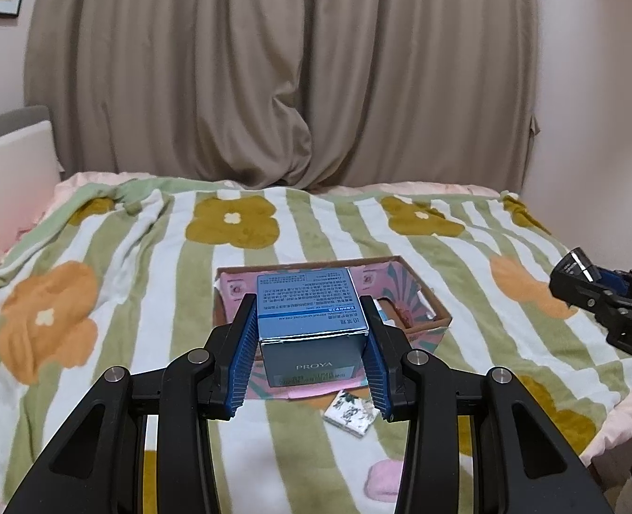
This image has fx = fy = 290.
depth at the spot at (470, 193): 1.124 metres
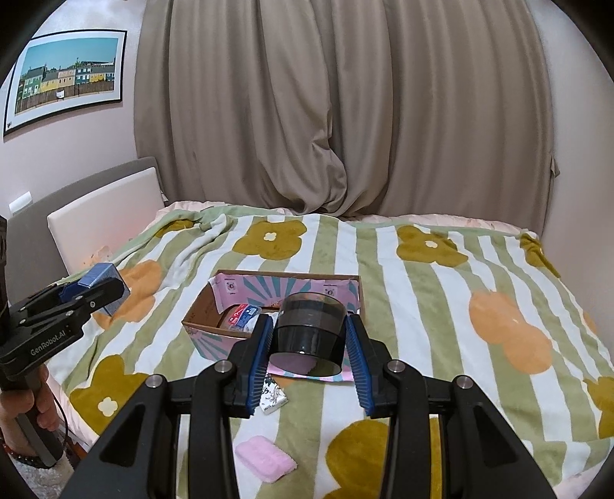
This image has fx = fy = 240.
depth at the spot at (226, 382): 0.065 metres
